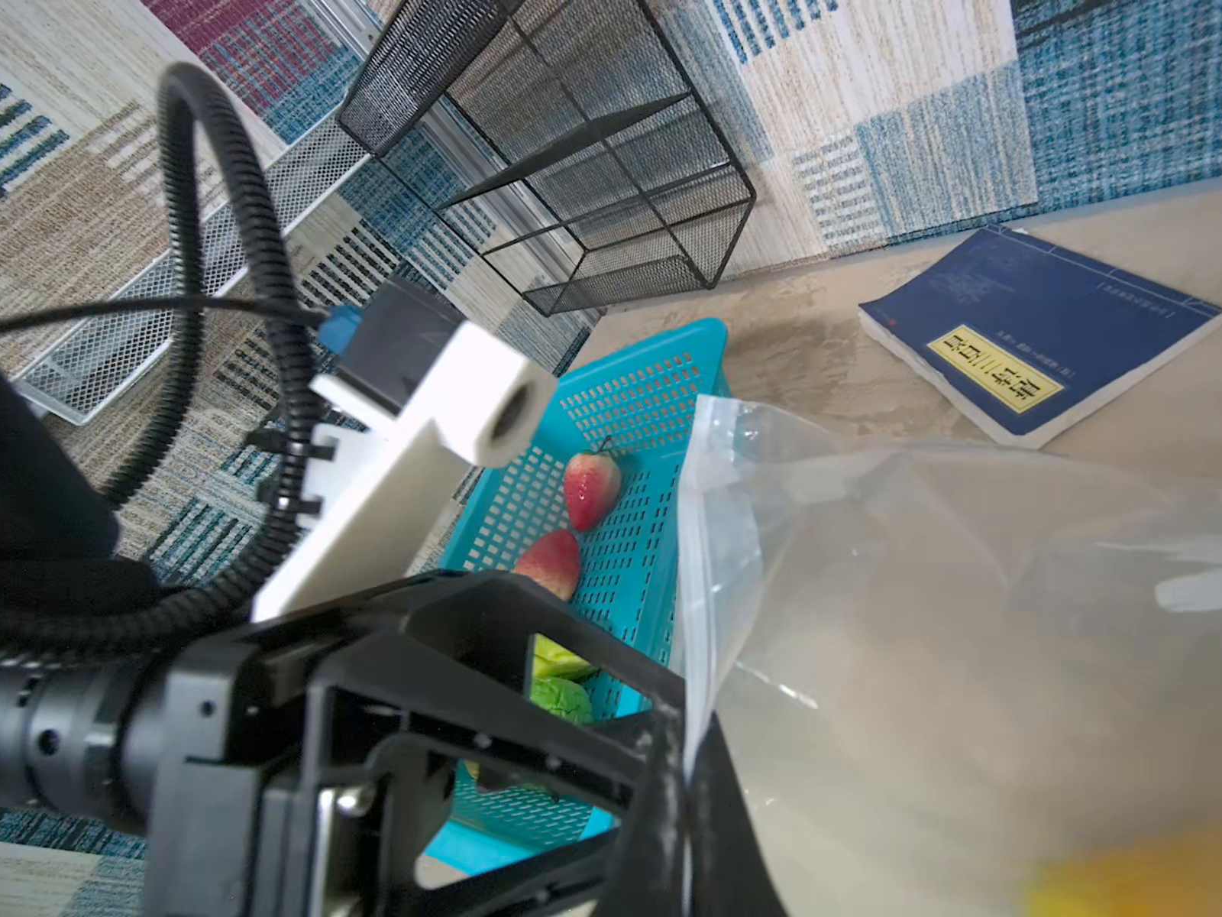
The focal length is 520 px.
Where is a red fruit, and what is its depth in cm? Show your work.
Pixel: (595, 479)
Opposite edges: (592, 453), (592, 527)
Apparent span = 527 - 453 = 74 px
Real span ≈ 6.8 cm
Depth = focal length · real span / apparent span = 520 · 6.8 / 74 = 47.8 cm
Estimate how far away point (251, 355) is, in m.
0.590
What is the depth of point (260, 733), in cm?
10.3
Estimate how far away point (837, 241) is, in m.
0.563
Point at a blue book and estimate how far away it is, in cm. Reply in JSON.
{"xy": [1032, 329], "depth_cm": 34.7}
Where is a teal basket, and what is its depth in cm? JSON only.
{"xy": [625, 399], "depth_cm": 48.8}
